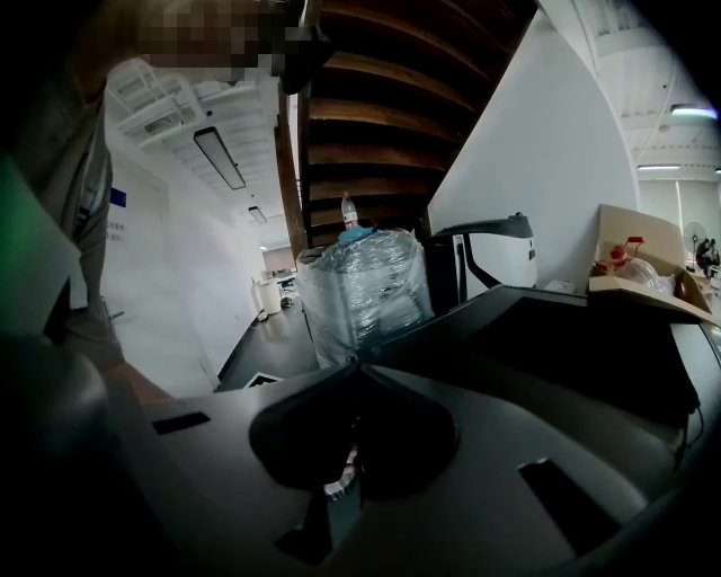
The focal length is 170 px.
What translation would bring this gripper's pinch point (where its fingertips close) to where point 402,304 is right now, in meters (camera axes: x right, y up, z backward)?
(0.171, -0.034, -0.547)

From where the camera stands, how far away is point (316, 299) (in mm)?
691

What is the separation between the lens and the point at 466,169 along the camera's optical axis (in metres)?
1.115

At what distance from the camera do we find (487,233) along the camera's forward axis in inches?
29.62

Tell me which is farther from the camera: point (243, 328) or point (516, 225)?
point (243, 328)

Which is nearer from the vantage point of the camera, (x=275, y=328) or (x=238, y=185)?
(x=238, y=185)

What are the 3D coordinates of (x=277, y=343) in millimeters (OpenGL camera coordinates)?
(-1203, -876, -2252)

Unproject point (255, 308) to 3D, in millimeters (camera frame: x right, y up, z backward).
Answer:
(-2394, -579, -3486)

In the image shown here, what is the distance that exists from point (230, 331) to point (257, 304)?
1773 mm

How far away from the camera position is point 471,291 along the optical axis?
2.901 ft

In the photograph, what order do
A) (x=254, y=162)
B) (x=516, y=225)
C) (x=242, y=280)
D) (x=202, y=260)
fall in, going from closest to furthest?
(x=516, y=225) → (x=202, y=260) → (x=254, y=162) → (x=242, y=280)

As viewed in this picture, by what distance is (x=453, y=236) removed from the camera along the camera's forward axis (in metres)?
0.928

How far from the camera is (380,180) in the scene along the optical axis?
1.298 m

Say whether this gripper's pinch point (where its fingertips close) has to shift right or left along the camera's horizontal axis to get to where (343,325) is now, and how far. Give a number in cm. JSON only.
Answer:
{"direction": "left", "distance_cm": 6.1}

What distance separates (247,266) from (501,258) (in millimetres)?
4449

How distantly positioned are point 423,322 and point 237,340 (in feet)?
9.250

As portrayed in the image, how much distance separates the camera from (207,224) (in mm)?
1923

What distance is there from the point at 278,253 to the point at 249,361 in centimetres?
525.6

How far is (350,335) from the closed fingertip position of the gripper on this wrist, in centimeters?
54.2

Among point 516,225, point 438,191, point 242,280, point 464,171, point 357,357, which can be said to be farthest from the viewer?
point 242,280

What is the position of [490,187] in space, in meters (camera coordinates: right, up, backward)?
(0.980, 0.719, -1.006)

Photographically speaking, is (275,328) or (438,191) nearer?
(438,191)

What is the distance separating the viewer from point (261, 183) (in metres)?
2.488

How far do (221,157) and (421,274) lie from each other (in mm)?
2083

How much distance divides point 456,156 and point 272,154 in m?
2.219

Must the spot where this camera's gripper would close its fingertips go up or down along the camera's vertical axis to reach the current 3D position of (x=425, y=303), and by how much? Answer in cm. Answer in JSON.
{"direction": "down", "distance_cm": 4.0}

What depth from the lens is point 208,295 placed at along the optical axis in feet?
5.610
